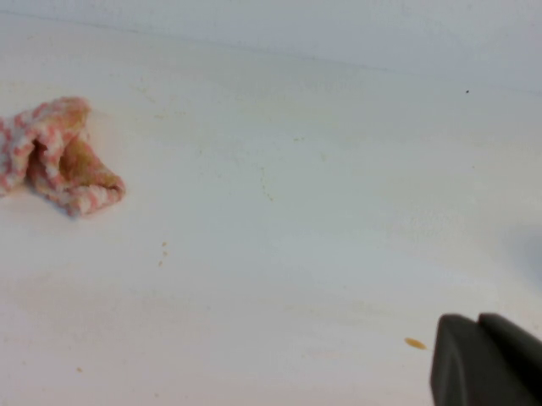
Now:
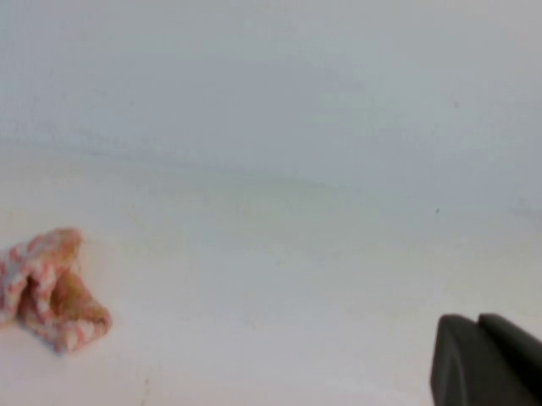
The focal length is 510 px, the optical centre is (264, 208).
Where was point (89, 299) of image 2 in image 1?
[100, 166]
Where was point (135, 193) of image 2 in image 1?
[143, 65]
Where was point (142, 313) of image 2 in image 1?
[155, 182]
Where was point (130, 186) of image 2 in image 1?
[138, 57]
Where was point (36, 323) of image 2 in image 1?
[47, 188]
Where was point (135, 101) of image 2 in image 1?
out of view
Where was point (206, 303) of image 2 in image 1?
[220, 174]
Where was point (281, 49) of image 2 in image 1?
out of view
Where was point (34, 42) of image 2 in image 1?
out of view
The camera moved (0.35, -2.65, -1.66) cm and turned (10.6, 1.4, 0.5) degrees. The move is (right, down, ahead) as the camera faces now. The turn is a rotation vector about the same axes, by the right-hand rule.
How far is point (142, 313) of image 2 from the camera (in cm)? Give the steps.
Same point in image 1: (155, 182)
Lens distortion: small
With the camera's turn undone = (155, 182) rotated by (-10.6, -1.4, -0.5) degrees = (141, 278)
Shift in y = 278 − 313 = -35 px
Pixels from centre = 278 − 208 = 70 px
Depth = (focal length × move down − pixels from centre × move ahead) ÷ shift = (510 × (-2.65) − 70 × (-1.66)) ÷ (-35) = (-1351.5 − (-116.2)) ÷ (-35) = -1235.3 ÷ (-35) = 35.3 cm
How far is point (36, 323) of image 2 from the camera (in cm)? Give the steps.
Same point in image 1: (47, 188)
Lens distortion: small
With the camera's turn undone = (47, 188) rotated by (-10.6, -1.4, -0.5) degrees = (30, 285)
Shift in y = 285 − 323 = -38 px
Pixels from centre = 285 − 208 = 77 px
Depth = (focal length × move down − pixels from centre × move ahead) ÷ shift = (510 × (-2.65) − 77 × (-1.66)) ÷ (-38) = (-1351.5 − (-127.82)) ÷ (-38) = -1223.68 ÷ (-38) = 32.2 cm
